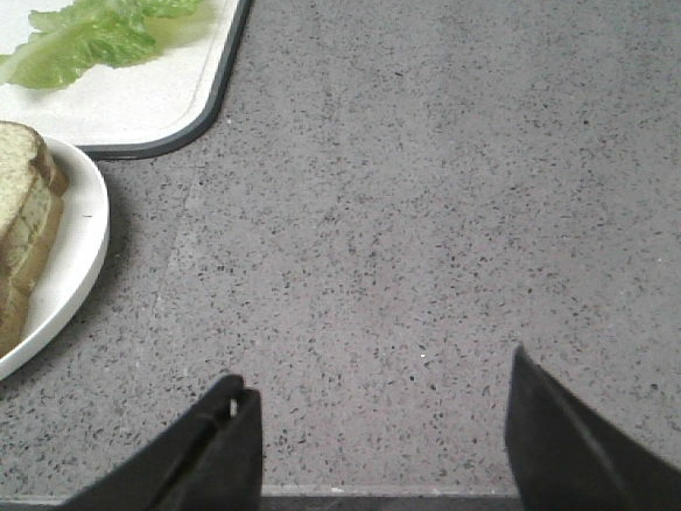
> If something struck the plate @ [68, 277] on its left as seen in the photo, would the plate @ [68, 277] move toward the middle or the edge of the frame?
the middle
> If the photo were rotated 90 degrees clockwise, which would be further right: the bread @ [32, 183] or the lettuce @ [99, 29]?
the lettuce
